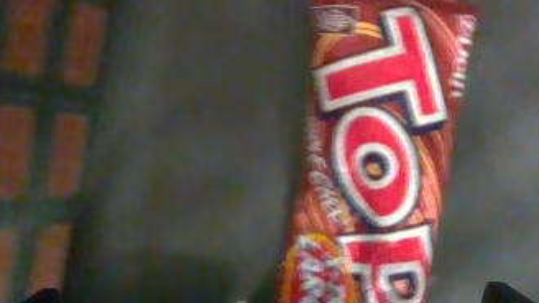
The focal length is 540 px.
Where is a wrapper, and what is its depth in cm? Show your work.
Location: (393, 27)
Edge pixels: (297, 192), (439, 211)
Apparent span = √((439 − 297)² + (211 − 192)²) = 143 px
Actual span ≈ 4.4 cm
Distance = focal length × actual span ÷ apparent span = 540 × 4.4 ÷ 143 = 16.6 cm
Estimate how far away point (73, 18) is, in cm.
17.2
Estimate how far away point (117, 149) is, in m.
0.203
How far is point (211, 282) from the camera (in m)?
0.199
